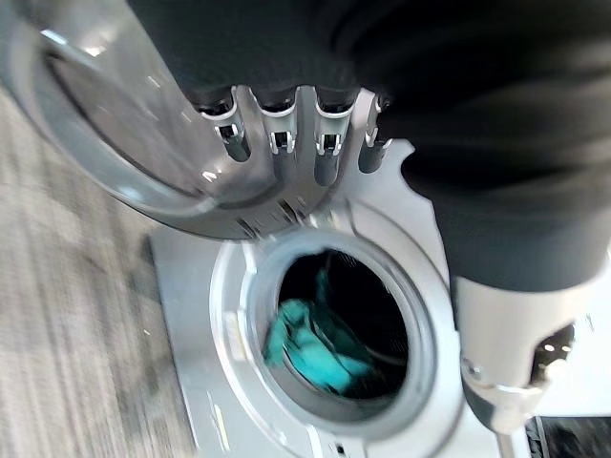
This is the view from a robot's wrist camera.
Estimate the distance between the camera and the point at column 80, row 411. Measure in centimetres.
55.6 cm
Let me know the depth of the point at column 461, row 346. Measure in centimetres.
10.3 cm
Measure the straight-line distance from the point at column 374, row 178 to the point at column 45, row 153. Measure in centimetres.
63.8 cm
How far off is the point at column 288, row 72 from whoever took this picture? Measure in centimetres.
7.5 cm
